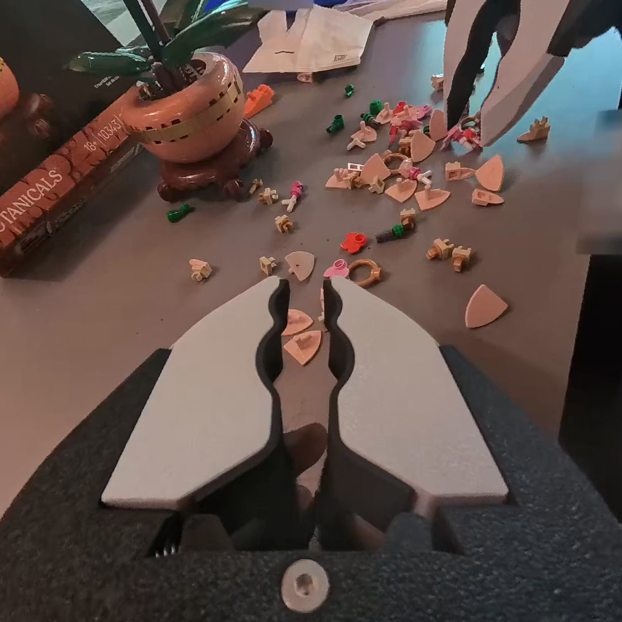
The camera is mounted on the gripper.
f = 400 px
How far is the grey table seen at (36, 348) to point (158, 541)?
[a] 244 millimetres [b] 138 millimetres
[a]
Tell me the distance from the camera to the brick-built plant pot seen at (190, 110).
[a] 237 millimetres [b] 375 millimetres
[a]
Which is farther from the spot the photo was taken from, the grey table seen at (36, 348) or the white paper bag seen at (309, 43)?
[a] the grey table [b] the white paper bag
[b]
